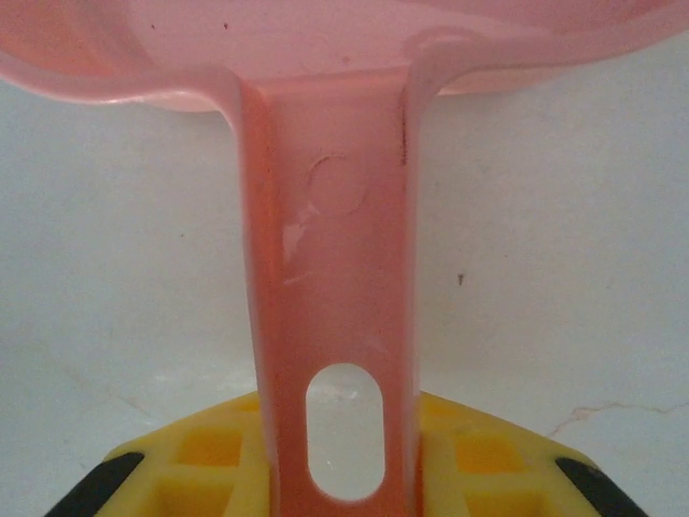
(1) Give me the in-plane correction for aiming the gripper at the dustpan at pixel <328, 248>.
1) 4 mm to the left, 42 mm down
2) 4 mm to the left, 42 mm up
Solution: 2)
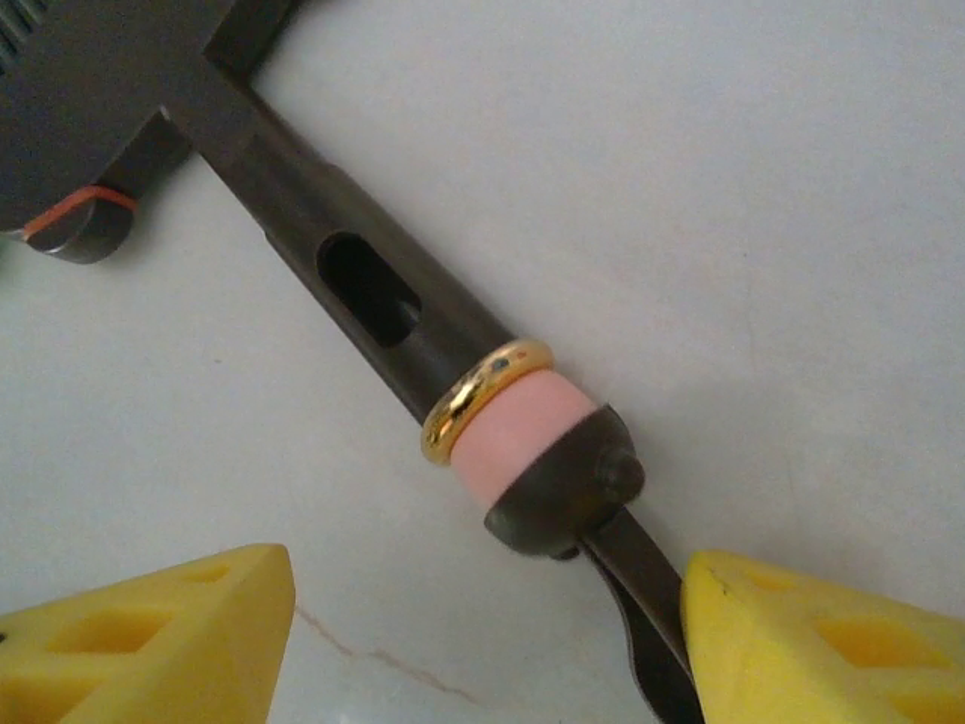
(2) Give me the in-plane correction for aiming the gripper at the brush handle at pixel <287, 174>.
1) 42 mm to the right, 52 mm down
2) 42 mm to the left, 52 mm up
3) 42 mm to the right, 52 mm up
4) 42 mm to the left, 52 mm down
Solution: 2)
